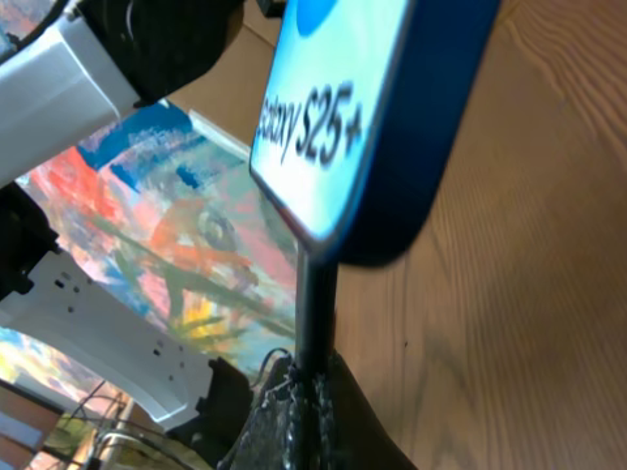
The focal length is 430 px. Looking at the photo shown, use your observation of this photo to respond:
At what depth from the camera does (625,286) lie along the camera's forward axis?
301 mm

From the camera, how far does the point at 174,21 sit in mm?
195

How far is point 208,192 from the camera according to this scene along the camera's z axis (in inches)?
38.83

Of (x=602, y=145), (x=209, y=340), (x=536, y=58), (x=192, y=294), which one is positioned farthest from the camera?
(x=209, y=340)

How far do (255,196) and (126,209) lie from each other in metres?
0.346

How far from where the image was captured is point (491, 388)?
34.5 centimetres

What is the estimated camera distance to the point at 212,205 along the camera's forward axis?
101.2cm

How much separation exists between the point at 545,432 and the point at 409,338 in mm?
177

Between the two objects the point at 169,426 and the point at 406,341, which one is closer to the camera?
the point at 169,426

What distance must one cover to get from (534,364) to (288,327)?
990mm

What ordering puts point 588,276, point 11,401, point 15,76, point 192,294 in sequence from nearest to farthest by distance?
point 15,76
point 588,276
point 192,294
point 11,401

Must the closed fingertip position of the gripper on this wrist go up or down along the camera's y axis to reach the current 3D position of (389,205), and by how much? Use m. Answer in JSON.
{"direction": "up", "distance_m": 0.037}

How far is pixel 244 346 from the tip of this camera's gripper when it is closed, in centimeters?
132.5

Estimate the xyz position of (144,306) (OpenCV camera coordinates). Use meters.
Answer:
(-0.529, 0.223, 1.303)

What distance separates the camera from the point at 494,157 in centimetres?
50.2

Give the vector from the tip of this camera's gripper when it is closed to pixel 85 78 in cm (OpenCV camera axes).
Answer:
(-11.3, -11.5, 11.7)

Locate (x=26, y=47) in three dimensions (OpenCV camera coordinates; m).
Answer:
(-0.147, -0.096, 0.209)

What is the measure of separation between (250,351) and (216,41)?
1.268 metres

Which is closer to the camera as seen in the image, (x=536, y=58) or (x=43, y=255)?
(x=43, y=255)

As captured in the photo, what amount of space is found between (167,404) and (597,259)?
382mm

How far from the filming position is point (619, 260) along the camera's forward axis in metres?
0.313

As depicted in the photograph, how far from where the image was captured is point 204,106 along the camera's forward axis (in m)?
0.831

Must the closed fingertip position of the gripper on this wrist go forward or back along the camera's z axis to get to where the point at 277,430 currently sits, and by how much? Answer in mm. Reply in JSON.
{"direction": "back", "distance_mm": 28}

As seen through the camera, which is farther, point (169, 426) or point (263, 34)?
point (263, 34)

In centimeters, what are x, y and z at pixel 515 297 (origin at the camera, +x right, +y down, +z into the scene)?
(17.4, 5.4, 37.3)

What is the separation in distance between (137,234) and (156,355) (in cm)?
79.3

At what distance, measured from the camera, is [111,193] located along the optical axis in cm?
102.3
